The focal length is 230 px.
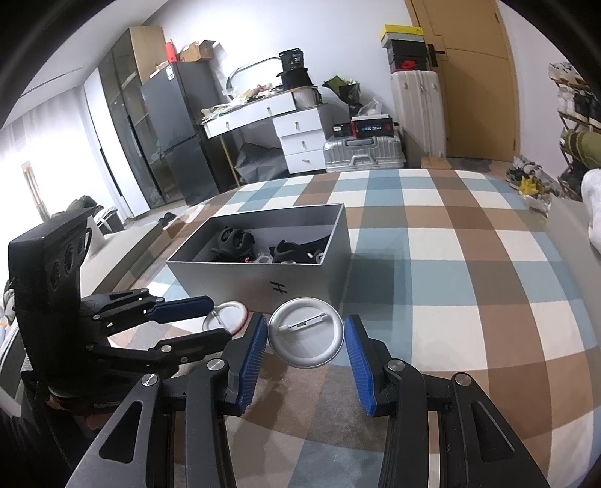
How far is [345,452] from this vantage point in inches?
4.32

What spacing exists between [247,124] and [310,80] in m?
0.56

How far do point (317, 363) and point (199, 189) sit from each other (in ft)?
7.35

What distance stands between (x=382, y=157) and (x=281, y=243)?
1.22 metres

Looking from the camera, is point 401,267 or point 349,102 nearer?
point 401,267

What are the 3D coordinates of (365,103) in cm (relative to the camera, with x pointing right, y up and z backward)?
(46.0, 125.2, -149.3)

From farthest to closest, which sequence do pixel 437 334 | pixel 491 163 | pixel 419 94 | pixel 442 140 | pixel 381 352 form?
pixel 491 163, pixel 442 140, pixel 419 94, pixel 437 334, pixel 381 352

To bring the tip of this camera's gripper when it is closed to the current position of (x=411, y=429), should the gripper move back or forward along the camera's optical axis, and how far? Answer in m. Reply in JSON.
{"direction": "back", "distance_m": 0.083}

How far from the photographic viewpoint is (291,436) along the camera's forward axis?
0.412 feet

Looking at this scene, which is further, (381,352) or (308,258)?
(308,258)

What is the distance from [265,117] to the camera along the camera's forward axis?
1401mm

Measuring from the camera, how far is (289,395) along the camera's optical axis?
152 millimetres

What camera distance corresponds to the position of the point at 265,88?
54.50 inches

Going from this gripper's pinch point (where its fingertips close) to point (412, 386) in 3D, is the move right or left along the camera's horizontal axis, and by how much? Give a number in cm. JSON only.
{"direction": "right", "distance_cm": 3.4}

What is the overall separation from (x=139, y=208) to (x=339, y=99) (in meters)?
2.73

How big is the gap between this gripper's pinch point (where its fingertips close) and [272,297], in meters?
0.08

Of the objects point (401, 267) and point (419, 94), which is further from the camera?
point (419, 94)

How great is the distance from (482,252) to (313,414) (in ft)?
0.79

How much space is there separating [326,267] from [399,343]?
0.277 feet

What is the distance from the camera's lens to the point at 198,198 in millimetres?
2030

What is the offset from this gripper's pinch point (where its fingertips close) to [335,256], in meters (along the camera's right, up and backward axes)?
(0.022, 0.039, -0.065)

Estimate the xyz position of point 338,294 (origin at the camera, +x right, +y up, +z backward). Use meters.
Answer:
(0.028, -0.030, -0.205)

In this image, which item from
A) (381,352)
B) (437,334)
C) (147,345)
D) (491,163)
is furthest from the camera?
(491,163)

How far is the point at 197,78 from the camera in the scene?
1418 mm

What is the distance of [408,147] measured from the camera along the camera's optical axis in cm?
126.4

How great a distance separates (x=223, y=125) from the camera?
1.51 meters

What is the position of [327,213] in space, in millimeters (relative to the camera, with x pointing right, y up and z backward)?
(21, 49, -239)
